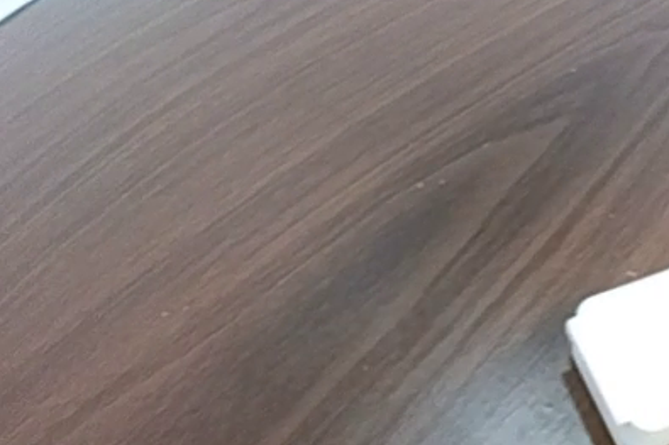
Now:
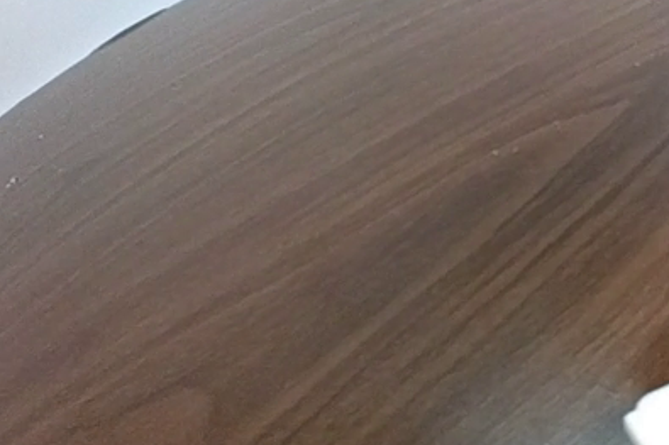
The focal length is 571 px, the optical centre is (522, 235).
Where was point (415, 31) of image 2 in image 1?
[322, 23]
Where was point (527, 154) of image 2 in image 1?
[457, 187]
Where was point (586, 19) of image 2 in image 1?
[513, 11]
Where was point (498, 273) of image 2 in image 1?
[436, 343]
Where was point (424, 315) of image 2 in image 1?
[357, 397]
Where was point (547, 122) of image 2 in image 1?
[477, 145]
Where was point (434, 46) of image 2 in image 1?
[343, 43]
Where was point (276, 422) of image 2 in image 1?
out of view
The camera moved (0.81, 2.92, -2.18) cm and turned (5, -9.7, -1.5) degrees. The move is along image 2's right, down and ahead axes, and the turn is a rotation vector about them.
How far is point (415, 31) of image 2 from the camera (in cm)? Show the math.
In image 1: (322, 23)
Lens distortion: too large to triangulate
Estimated depth ≈ 28.5 cm
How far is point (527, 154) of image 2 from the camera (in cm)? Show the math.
In image 1: (457, 187)
Lens distortion: small
Without the rotation = (457, 187) rotated by (-5, 9.7, 1.5) degrees = (555, 237)
Shift in y = 237 − 154 = 83 px
Pixels from centre = 237 − 235 = 2 px
Depth = (focal length × move down − pixels from centre × move ahead) / shift = (571 × 2.92 − 2 × (-2.18)) / 83 = (1667.32 − (-4.36)) / 83 = 1671.68 / 83 = 20.1 cm
